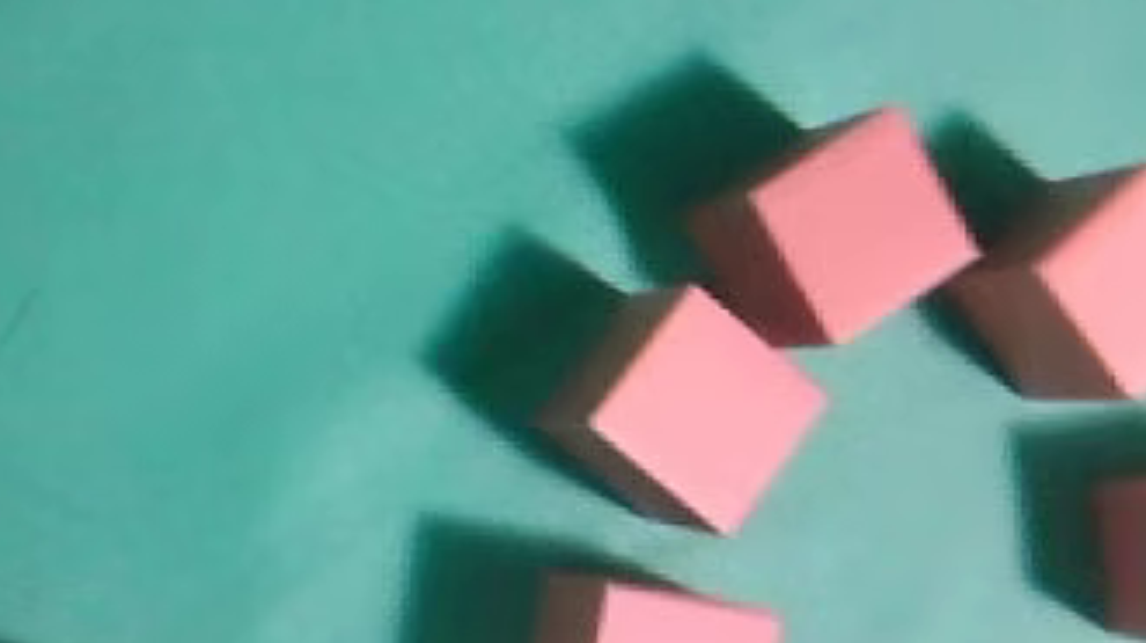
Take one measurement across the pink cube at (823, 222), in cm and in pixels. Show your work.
Real span: about 3.1 cm
Edges: (785, 160), (883, 317)
Span in the image = sqrt((883 - 785)^2 + (317 - 160)^2) = 185 px
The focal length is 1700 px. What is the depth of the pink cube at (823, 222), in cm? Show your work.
Distance from the camera = focal length * real span / span in the image = 1700 * 3.1 / 185 = 28.5 cm
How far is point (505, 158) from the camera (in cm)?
30.0
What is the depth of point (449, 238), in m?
0.298
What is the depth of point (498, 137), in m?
0.300
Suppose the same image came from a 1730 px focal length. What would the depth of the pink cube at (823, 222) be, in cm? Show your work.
Distance from the camera = focal length * real span / span in the image = 1730 * 3.1 / 185 = 29.0 cm
